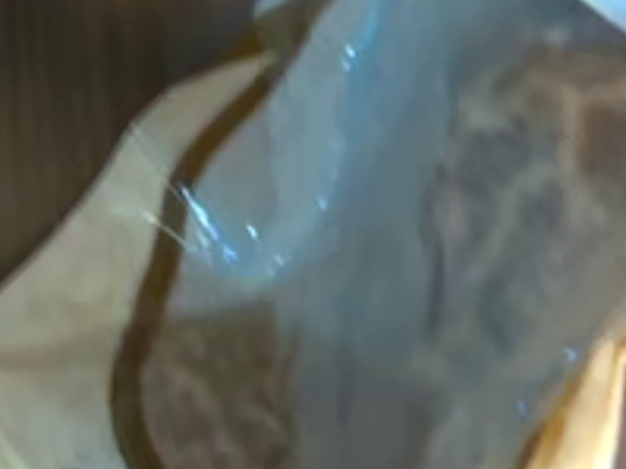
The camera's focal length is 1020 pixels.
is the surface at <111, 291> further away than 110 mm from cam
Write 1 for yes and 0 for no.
1

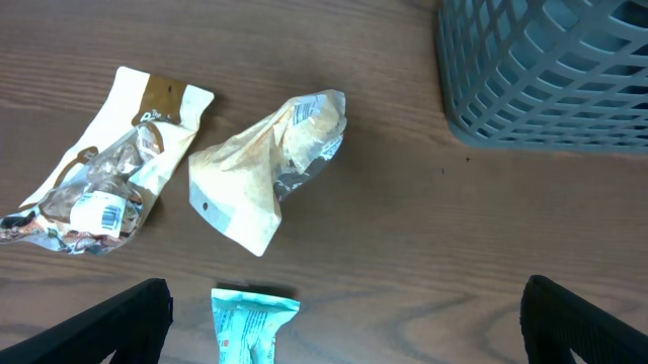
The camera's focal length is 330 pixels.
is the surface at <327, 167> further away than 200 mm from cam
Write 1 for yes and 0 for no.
1

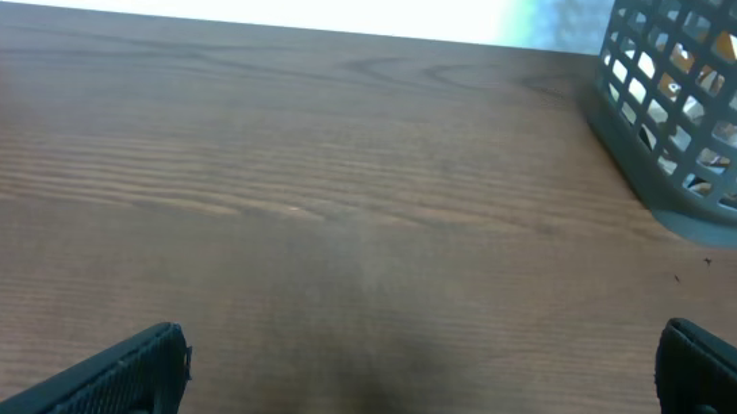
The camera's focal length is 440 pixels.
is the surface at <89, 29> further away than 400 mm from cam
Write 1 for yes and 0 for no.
1

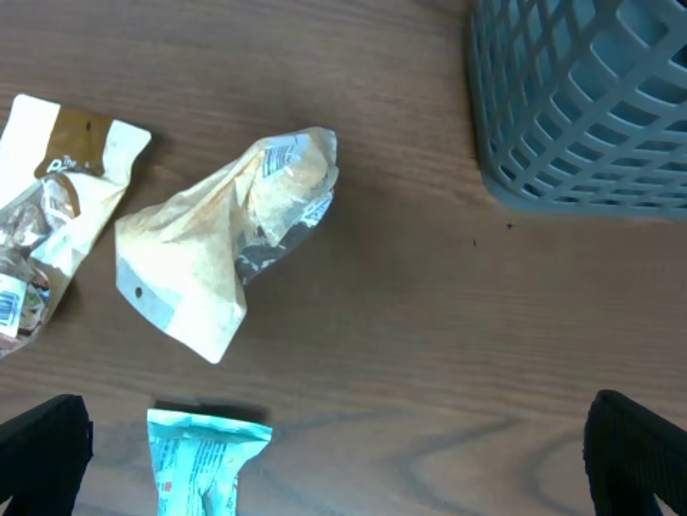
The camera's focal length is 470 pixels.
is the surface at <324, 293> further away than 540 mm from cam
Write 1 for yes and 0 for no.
0

